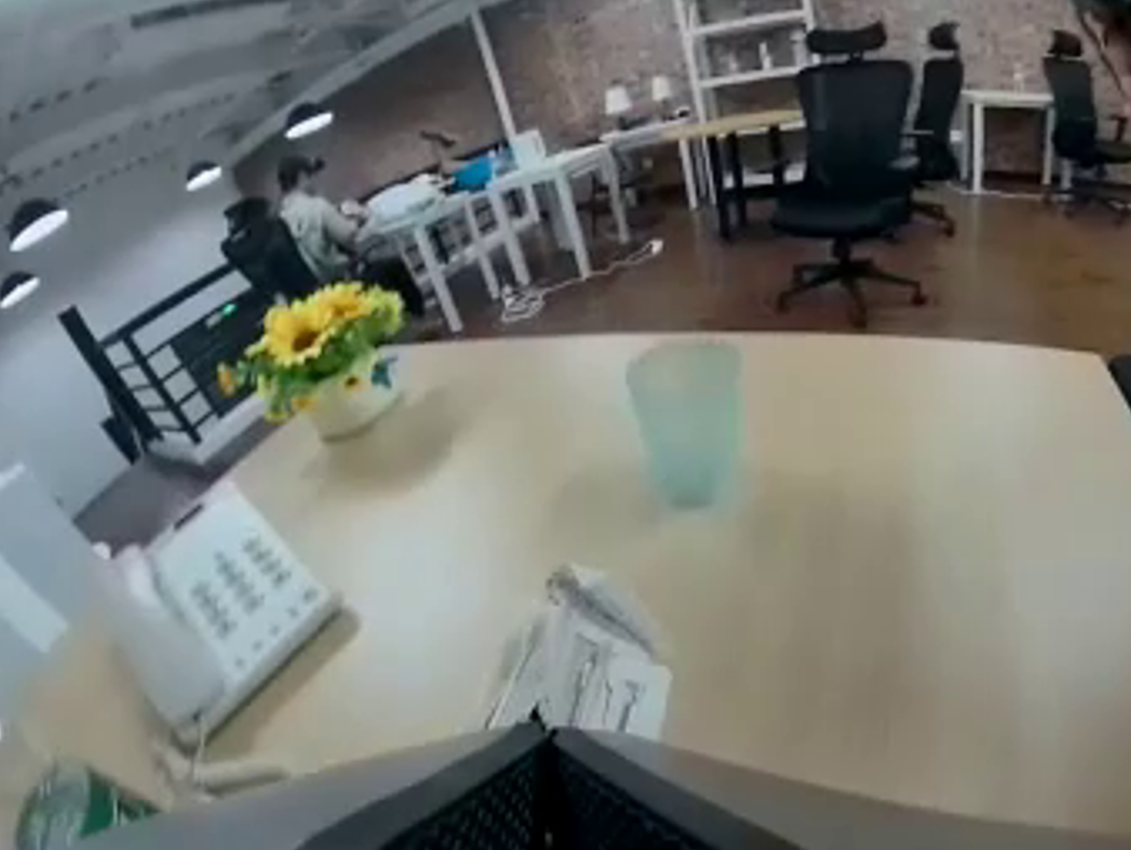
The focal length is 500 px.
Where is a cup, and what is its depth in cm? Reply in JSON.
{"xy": [684, 389], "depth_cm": 33.4}
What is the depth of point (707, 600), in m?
0.308
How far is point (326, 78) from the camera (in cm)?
455.2
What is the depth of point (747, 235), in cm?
302.1
